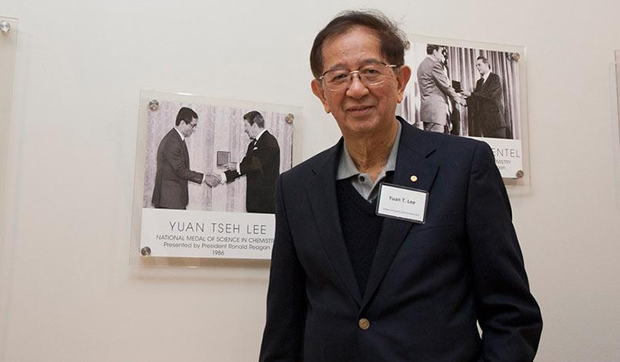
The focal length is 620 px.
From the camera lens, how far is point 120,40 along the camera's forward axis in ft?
5.82

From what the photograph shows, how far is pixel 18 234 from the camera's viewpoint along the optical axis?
164 centimetres

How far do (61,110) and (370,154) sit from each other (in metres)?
0.88

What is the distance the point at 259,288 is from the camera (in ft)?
5.88

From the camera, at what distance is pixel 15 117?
65.7 inches

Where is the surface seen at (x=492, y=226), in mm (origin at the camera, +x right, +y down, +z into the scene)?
(375, 95, 1269)

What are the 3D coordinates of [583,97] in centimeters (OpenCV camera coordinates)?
(91, -28, 206)

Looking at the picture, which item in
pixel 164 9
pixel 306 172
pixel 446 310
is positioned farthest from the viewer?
pixel 164 9

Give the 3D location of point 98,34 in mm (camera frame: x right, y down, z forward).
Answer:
(-606, -419, 1759)

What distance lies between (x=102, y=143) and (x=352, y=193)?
76 centimetres

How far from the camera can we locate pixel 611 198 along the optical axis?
6.62 feet

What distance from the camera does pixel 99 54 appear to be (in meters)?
1.75

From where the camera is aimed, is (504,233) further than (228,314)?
No

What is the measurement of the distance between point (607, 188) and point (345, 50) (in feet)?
3.70

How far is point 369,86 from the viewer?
1389mm

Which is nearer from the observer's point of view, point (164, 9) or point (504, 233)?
point (504, 233)

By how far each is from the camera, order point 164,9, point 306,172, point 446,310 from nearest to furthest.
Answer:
point 446,310
point 306,172
point 164,9

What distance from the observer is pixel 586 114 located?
6.72 feet

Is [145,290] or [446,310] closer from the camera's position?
[446,310]

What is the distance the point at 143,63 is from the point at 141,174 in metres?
0.33

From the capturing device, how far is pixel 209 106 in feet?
5.93

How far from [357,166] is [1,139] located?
0.96 metres

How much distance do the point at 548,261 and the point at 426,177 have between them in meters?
0.86
